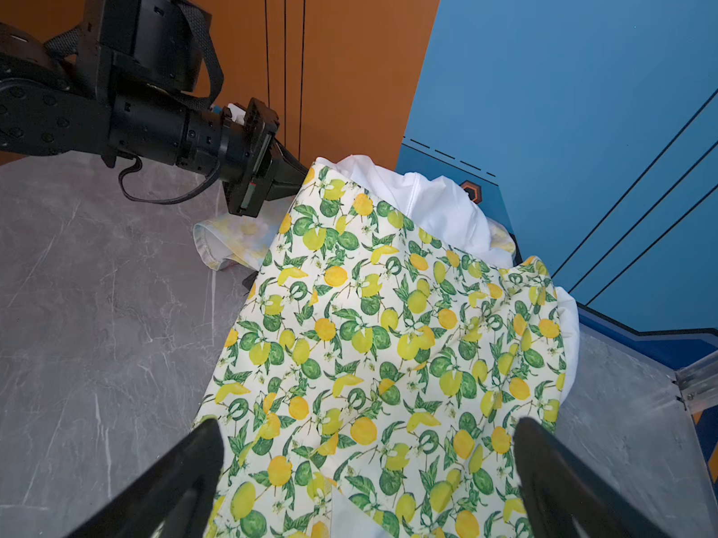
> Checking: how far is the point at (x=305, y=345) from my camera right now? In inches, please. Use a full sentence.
The range from the camera to the point at (x=305, y=345) is 13.2 in.
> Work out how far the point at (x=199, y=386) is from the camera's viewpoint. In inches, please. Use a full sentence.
Along the camera's viewing axis, the point at (x=199, y=386) is 13.9 in out.
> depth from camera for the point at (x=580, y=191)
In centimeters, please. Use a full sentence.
Looking through the camera, the point at (x=580, y=191) is about 42.3 cm away.
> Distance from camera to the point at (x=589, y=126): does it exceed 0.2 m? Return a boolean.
true
